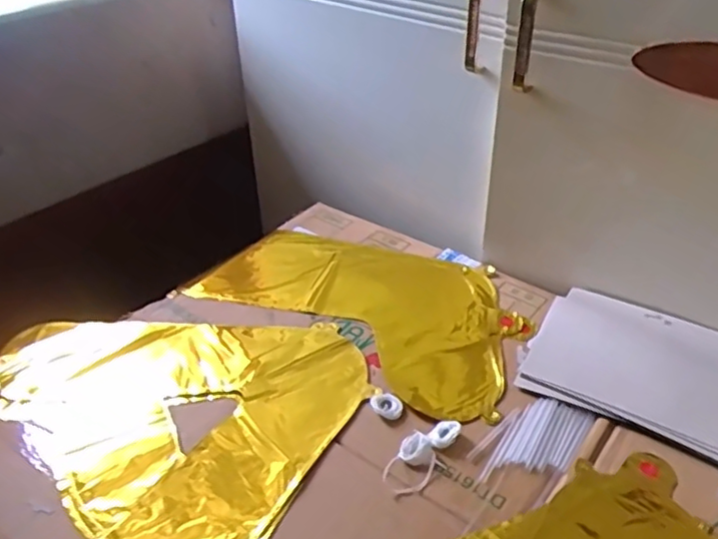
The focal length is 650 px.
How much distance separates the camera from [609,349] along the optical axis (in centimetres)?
67.1

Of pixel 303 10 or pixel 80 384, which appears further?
pixel 303 10

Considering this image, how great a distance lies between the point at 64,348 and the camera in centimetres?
70.2

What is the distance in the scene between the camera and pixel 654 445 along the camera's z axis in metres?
0.576

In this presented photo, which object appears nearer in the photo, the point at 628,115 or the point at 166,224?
the point at 628,115

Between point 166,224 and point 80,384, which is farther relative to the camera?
point 166,224

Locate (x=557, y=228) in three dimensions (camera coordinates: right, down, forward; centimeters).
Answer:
(23.1, -4.7, 75.3)

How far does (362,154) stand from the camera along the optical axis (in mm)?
1282

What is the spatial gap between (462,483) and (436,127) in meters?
0.922

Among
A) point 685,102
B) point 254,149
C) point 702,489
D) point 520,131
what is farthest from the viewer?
point 254,149

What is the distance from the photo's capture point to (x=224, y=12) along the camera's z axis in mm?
1179

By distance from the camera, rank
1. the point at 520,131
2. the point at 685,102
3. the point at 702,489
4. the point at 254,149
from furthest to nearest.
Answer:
the point at 254,149 → the point at 520,131 → the point at 685,102 → the point at 702,489

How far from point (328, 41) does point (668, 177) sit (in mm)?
756

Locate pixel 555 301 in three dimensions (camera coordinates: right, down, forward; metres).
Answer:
(0.226, 0.036, 0.746)

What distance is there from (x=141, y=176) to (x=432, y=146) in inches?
22.68

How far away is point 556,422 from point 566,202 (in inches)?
10.32

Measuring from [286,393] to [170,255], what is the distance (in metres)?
0.683

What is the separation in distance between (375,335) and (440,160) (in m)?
0.726

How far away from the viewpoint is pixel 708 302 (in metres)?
0.686

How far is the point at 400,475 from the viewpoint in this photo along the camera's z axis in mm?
551

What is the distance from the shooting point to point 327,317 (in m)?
0.733

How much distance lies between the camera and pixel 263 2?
3.661 ft

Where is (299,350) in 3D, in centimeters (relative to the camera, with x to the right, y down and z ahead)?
(-6.3, 8.6, 69.1)
